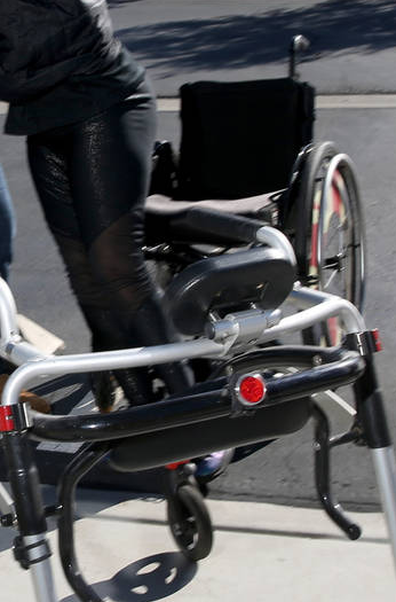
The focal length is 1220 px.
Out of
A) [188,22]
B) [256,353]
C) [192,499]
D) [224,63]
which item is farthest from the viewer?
[188,22]

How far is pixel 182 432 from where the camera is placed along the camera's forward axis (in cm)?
221

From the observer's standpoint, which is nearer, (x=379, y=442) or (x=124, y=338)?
(x=379, y=442)

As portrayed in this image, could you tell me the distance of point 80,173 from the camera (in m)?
3.20

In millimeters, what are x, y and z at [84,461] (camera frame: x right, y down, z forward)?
(-212, 299, 2269)

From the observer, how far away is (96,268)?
3.31 m

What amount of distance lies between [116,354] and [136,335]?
1275 millimetres

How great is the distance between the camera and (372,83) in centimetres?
944

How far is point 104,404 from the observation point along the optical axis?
3890 mm

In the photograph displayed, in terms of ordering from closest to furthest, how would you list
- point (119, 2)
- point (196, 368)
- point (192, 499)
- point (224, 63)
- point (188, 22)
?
point (192, 499) → point (196, 368) → point (224, 63) → point (188, 22) → point (119, 2)

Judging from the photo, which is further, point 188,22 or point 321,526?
point 188,22

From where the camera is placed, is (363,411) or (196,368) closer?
(363,411)

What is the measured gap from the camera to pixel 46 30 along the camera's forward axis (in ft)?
9.59

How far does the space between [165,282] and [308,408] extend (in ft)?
6.09

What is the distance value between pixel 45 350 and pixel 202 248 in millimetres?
728

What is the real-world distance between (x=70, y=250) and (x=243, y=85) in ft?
3.47

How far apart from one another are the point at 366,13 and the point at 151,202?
34.1ft

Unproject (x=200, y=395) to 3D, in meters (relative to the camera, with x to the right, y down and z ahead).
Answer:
(0.00, 0.17, 2.16)

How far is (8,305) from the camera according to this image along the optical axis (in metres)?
2.33

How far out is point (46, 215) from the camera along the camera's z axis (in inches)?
135

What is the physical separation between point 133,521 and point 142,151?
1.05m

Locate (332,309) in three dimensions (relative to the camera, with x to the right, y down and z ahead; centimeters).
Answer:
(25, 2, 233)

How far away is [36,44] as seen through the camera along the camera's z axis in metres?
2.92
